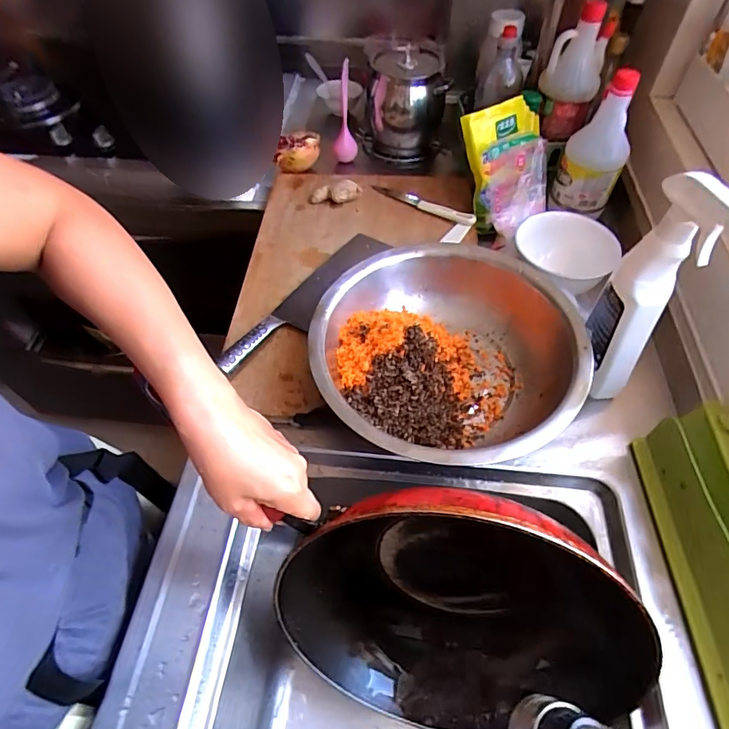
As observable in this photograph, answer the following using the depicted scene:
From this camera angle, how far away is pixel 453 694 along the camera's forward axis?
0.500 meters

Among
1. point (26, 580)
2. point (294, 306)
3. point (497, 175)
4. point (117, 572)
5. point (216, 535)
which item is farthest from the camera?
point (497, 175)

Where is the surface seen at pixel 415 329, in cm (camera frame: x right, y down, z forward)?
(5.9, -4.1, 54.3)

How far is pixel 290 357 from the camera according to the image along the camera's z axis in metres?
0.603

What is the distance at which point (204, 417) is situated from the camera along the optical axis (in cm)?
32.9

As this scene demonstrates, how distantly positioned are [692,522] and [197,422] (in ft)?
1.596

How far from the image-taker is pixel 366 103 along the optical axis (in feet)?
3.159

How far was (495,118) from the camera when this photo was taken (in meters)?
0.691

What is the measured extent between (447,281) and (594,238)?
0.788 ft

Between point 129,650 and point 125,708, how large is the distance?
1.83 inches

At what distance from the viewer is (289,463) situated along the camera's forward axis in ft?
1.179

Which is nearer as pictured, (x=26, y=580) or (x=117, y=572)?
(x=26, y=580)

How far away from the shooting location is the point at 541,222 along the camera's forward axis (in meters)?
0.687

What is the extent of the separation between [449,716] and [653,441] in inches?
14.41

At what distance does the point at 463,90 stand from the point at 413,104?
143mm

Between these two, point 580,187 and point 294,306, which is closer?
point 294,306

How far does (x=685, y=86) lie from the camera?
707 mm

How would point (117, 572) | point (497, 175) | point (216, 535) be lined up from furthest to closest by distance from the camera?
1. point (497, 175)
2. point (216, 535)
3. point (117, 572)

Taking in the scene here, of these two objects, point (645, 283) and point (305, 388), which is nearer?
point (645, 283)

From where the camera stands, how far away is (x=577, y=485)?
1.748ft

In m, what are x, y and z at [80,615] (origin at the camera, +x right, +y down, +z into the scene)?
(-0.241, 0.213, 0.398)

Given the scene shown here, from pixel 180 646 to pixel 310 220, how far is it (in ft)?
2.000

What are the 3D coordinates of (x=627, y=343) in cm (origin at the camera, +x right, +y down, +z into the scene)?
(28.9, -2.3, 51.8)
